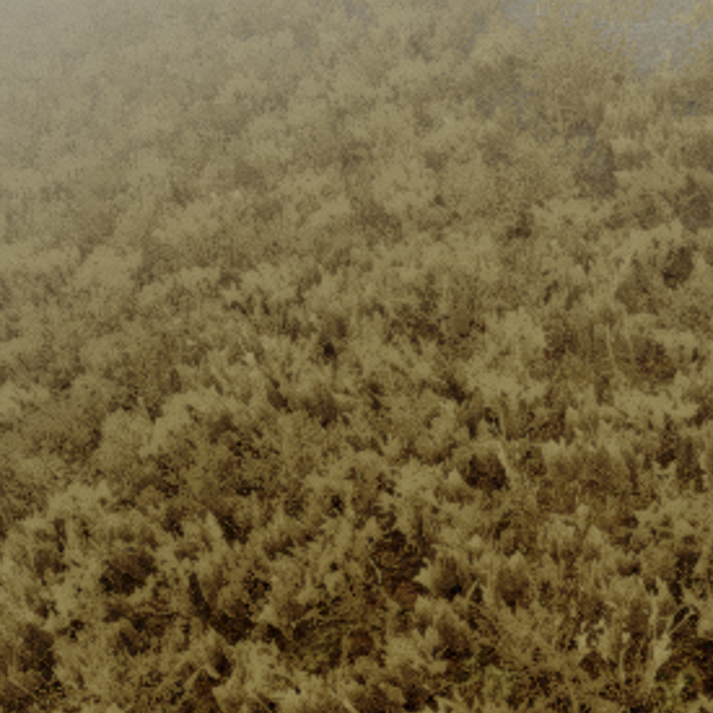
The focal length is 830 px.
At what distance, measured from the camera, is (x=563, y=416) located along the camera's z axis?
5.55 m

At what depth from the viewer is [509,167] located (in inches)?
304

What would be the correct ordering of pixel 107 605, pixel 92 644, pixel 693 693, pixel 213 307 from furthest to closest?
pixel 213 307 → pixel 107 605 → pixel 92 644 → pixel 693 693

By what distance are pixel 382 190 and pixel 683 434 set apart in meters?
3.82

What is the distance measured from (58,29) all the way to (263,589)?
16911 millimetres

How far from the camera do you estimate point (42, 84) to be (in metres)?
14.7

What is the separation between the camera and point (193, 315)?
7163 millimetres

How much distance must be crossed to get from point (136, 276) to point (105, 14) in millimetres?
10340

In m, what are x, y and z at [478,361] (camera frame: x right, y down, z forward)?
(0.73, 0.08, 5.58)

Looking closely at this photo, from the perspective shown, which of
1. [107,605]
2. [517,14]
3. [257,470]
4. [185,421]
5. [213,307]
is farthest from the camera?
[517,14]

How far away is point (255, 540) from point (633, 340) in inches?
109

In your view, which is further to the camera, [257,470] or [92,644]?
[257,470]

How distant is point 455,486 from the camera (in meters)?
4.81

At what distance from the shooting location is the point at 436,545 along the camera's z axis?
4434 millimetres

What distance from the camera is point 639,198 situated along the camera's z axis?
21.9 feet

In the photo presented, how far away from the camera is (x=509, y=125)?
8.58 meters

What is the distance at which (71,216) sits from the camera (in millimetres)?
9016

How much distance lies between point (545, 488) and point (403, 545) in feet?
2.90

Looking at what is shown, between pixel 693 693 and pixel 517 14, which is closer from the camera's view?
pixel 693 693

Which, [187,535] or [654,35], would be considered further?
[654,35]

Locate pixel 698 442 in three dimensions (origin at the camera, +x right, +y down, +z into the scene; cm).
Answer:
(180, 52, 488)

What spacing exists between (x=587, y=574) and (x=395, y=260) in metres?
3.89

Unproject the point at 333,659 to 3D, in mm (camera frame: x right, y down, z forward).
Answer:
(-119, 1652, 4338)
